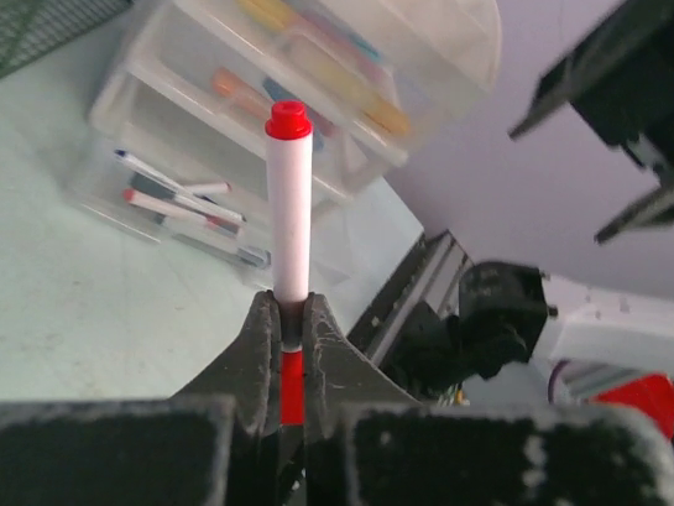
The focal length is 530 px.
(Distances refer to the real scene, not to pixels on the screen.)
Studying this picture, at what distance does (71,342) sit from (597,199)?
67.1 cm

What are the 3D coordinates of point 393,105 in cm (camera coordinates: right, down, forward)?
(4.6, -12.1, 43.6)

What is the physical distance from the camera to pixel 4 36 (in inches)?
15.45

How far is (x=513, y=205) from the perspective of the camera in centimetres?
77.3

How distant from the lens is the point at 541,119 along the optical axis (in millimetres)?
260

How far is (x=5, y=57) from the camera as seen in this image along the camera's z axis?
37.8cm

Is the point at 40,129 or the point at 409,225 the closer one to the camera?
the point at 40,129

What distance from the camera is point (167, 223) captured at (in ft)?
1.321

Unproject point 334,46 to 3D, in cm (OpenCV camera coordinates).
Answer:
(-0.3, -15.6, 39.7)

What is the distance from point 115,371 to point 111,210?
0.125m

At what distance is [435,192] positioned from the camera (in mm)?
807

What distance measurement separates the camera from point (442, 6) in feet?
1.339

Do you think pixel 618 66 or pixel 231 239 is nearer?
pixel 618 66

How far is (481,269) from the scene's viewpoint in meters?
0.500

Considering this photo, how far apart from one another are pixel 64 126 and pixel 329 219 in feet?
0.880

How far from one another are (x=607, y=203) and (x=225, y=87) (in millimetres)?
549

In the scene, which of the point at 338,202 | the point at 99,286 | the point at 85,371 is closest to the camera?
the point at 85,371

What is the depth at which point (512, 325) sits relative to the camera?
45.8cm

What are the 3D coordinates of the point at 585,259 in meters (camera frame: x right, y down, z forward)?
(0.345, 0.008, 0.762)

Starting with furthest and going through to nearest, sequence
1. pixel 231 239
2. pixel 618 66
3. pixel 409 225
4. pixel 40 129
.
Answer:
pixel 409 225 → pixel 231 239 → pixel 40 129 → pixel 618 66

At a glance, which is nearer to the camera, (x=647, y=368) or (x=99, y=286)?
(x=99, y=286)

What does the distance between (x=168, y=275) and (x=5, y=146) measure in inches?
5.60

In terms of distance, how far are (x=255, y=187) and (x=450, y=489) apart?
49.0 cm
